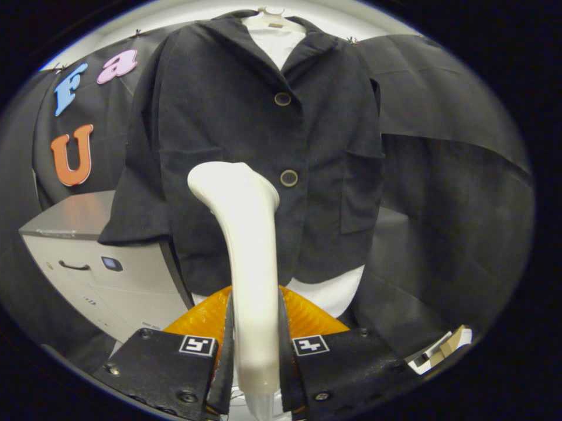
The actual distance between the white shirt at (333,293) and the spot at pixel (300,211) is close to twenty-one centimetres.
The actual distance between the steamer at (248,245) and the grey cabinet at (113,275) is close to thirty-four centimetres.
The actual distance between the jacket at (253,134) and the spot at pixel (118,133) is close to sixty-seven centimetres.
The actual distance between the spot at pixel (400,123) and the spot at pixel (153,178) is close to eighty-eight centimetres.
The actual distance between the spot at pixel (251,290) and the spot at pixel (158,183) is close to twenty-five centimetres.
Subtracting the depth of the spot at pixel (251,290) from that of the grey cabinet at (113,275) gives twelve centimetres.
Between the jacket at (253,134) and the spot at pixel (118,133), the one closer to the camera is the jacket at (253,134).
Seen from the camera, the spot at pixel (400,123) lies further off than the white shirt at (333,293) by about twenty-six centimetres.
